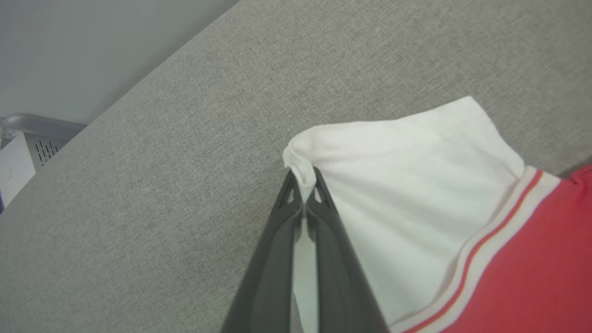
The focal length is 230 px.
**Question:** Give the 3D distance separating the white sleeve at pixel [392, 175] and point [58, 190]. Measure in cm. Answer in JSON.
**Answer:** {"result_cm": 27.5}

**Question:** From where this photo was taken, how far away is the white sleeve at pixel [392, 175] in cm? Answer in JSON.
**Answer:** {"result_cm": 12.8}

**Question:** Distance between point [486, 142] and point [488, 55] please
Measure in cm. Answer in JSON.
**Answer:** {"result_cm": 5.5}

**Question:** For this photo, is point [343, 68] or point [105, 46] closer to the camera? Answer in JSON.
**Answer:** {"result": "point [343, 68]"}

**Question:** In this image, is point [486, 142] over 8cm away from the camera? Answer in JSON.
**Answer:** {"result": true}

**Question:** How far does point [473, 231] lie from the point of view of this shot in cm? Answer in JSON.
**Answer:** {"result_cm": 12.0}

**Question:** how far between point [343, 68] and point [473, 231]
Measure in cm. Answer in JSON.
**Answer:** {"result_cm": 12.2}

